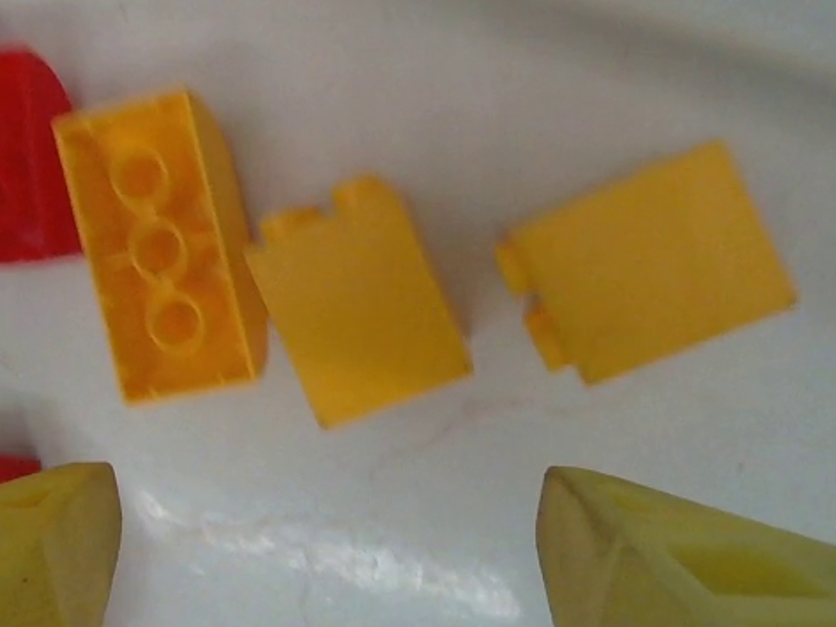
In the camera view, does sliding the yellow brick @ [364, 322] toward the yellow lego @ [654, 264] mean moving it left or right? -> right
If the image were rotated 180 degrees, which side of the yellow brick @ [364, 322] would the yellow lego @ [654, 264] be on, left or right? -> left
